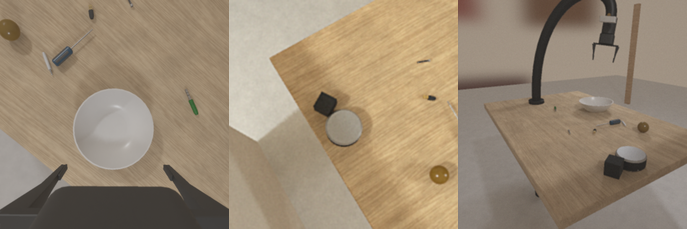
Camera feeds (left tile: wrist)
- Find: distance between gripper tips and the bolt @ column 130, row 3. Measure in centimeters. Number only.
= 40.4
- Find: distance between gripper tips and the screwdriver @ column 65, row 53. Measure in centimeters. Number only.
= 30.6
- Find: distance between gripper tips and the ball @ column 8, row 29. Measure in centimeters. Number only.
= 36.4
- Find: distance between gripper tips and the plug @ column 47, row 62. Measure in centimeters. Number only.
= 32.0
